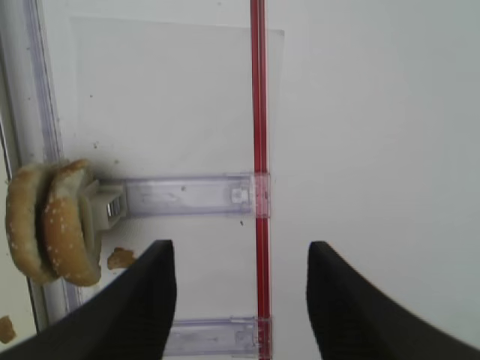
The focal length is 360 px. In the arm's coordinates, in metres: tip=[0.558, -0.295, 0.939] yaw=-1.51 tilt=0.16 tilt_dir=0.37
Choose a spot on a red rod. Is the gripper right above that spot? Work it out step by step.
Red rod: at (257, 16)
Going straight down, the gripper lands at: (250, 151)
Offset right in the picture ≈ 0.003 m
Offset up in the picture ≈ 0.100 m
Picture right, in the arm's axes = (cos(yaw), sin(yaw)) = (cos(-1.51), sin(-1.51)) = (0.061, -0.998)
Picture up, in the arm's axes = (-sin(yaw), cos(yaw)) = (0.998, 0.061)
Move = offset right * picture right + offset up * picture up = 0.003 * (0.061, -0.998) + 0.100 * (0.998, 0.061) = (0.100, 0.003) m
Target = tip + move = (0.558, -0.295) + (0.100, 0.003) = (0.658, -0.292) m
Length of the move = sqrt(0.100^2 + 0.003^2) = 0.100 m
Lined up (within 0.02 m)? 0.100 >= 0.02, so no
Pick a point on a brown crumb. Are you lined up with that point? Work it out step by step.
Brown crumb: at (122, 258)
Going straight down, the gripper lands at: (250, 151)
Offset right in the picture ≈ -0.107 m
Offset up in the picture ≈ -0.093 m
Picture right, in the arm's axes = (cos(yaw), sin(yaw)) = (cos(-1.51), sin(-1.51)) = (0.061, -0.998)
Picture up, in the arm's axes = (-sin(yaw), cos(yaw)) = (0.998, 0.061)
Move = offset right * picture right + offset up * picture up = -0.107 * (0.061, -0.998) + (-0.093) * (0.998, 0.061) = (-0.099, 0.101) m
Target = tip + move = (0.558, -0.295) + (-0.099, 0.101) = (0.459, -0.194) m
Length of the move = sqrt((-0.099)^2 + 0.101^2) = 0.141 m
Lined up (within 0.02 m)? 0.141 >= 0.02, so no
